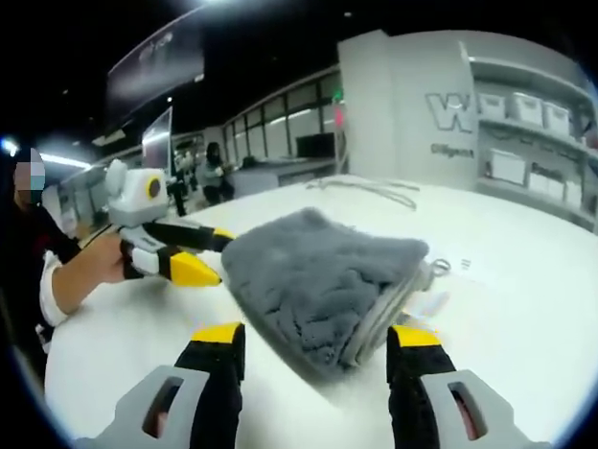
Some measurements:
### Tell me the distance from the viewpoint to the point at x=225, y=383. (in meters) Return JSON.
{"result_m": 0.057}

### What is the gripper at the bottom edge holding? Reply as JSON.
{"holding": null}

### Which of the towel @ x=316, y=269 and the point at x=155, y=321 is at the greater distance from the camera? Return JSON.
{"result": "point at x=155, y=321"}

### Straight-line distance, the towel @ x=316, y=269 to the point at x=155, y=321? (in meters) Return JSON.
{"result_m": 0.203}

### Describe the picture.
A folded gray cloth lies on a white table between a gripper with yellow-tipped jaws in front and another hand-held gripper at the left, with shelves of white bins behind.

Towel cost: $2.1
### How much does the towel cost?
It costs $2.1.

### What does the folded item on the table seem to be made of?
It seems to be made of soft, plush fabric.

